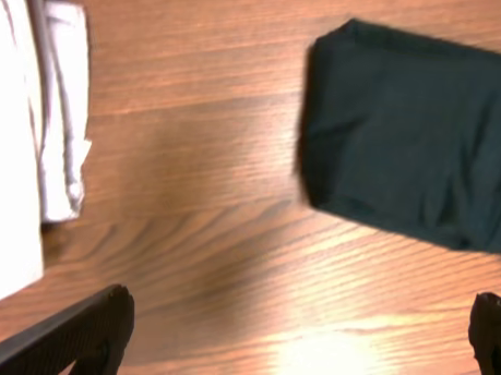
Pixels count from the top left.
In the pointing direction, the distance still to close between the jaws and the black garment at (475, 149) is 23 cm.
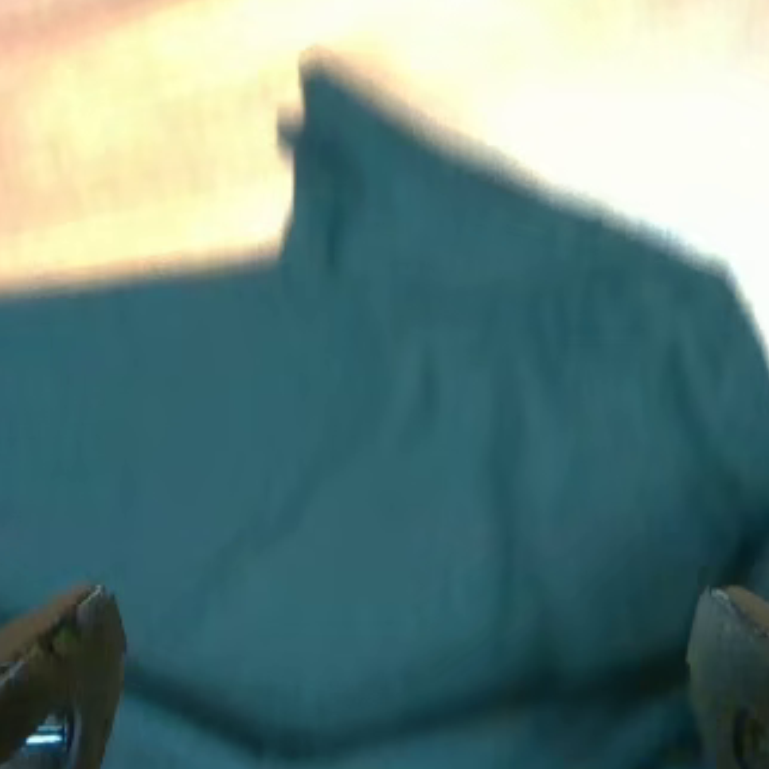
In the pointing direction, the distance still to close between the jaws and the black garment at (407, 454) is 22 cm.
